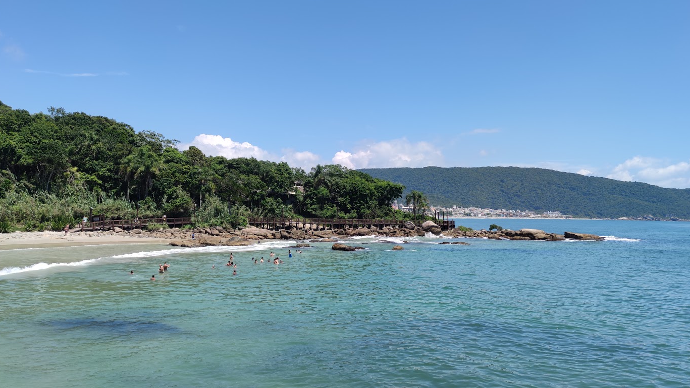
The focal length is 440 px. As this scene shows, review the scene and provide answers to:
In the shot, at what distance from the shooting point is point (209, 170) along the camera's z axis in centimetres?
6659

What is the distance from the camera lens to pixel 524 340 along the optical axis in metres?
15.4

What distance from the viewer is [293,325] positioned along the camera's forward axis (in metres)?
16.9

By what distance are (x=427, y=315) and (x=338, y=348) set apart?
6.11 metres

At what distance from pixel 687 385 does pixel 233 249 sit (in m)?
41.9

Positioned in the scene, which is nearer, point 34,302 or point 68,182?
point 34,302

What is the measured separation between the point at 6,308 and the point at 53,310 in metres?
1.97

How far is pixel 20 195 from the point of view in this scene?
5091 centimetres

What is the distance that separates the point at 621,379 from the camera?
39.2ft

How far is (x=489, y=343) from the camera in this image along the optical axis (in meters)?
15.0

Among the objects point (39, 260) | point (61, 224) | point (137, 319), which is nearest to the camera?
point (137, 319)

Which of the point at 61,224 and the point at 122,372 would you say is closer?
the point at 122,372

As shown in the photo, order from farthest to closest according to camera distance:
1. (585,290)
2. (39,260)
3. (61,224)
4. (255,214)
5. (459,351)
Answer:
1. (255,214)
2. (61,224)
3. (39,260)
4. (585,290)
5. (459,351)

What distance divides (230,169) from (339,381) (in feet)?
237

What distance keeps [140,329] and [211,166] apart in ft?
202

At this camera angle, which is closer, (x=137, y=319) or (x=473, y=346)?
(x=473, y=346)

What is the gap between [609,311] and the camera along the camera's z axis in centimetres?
2009

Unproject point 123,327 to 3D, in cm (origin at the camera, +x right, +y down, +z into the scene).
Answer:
(-796, 481, 1615)

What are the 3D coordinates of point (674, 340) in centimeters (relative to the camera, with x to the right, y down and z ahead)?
(1180, 525, 1556)

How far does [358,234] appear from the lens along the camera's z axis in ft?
239

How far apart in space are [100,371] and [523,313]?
16.3 meters

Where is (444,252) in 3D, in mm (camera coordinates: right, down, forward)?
(11442, 6651, 50363)

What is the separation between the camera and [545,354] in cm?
1386
